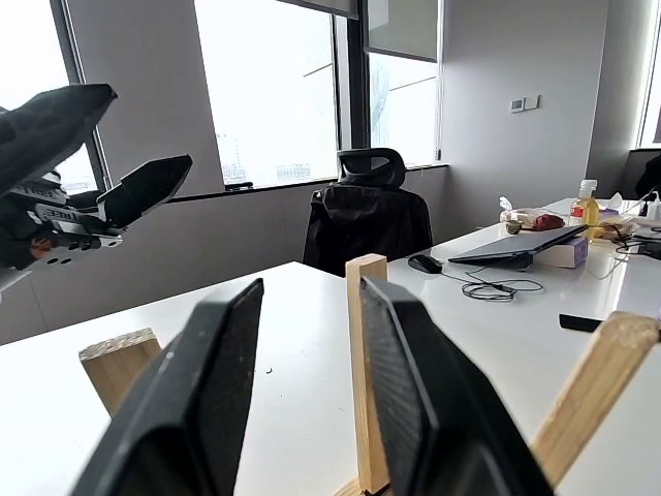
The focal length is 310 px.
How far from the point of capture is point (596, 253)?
35.71 inches

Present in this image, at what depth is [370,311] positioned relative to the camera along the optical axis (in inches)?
3.50

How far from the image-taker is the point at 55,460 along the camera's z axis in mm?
375

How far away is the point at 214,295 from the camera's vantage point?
83 mm

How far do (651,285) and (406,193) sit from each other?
0.626 metres

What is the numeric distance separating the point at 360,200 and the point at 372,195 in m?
0.045

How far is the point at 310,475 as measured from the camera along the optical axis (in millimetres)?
334

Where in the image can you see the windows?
(274,93)

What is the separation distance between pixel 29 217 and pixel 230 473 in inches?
7.56

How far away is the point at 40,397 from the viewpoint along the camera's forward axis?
19.30 inches

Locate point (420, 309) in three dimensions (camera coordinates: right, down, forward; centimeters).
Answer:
(2.4, 1.0, 7.5)

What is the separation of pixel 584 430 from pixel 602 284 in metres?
0.800

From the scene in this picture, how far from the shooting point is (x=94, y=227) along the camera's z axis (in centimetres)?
21.2

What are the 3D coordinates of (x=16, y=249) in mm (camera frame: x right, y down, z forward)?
(-171, -10, 175)

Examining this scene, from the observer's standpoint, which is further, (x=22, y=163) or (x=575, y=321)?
(x=575, y=321)

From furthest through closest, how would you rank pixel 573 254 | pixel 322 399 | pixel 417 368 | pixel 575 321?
pixel 573 254
pixel 575 321
pixel 322 399
pixel 417 368

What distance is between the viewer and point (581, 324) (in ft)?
1.843

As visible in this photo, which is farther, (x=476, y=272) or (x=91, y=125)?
(x=476, y=272)
